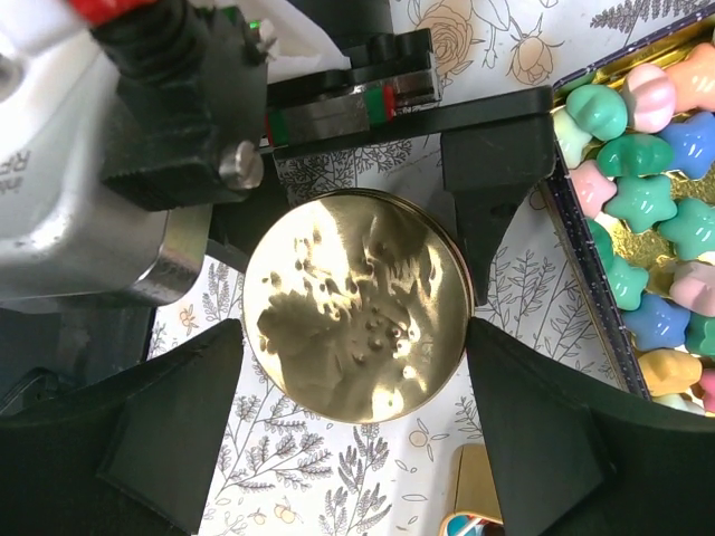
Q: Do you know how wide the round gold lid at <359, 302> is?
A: 8.0 centimeters
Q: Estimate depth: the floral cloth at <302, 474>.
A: 25.1 centimeters
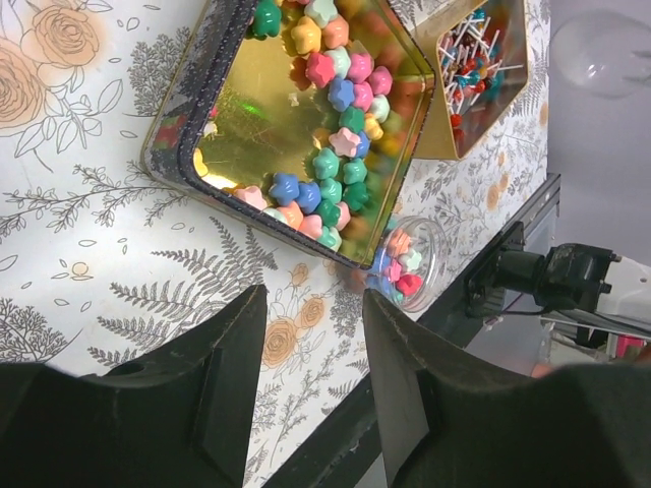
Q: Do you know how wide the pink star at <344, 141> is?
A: 2.3 centimeters
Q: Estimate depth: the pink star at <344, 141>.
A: 30.4 centimeters
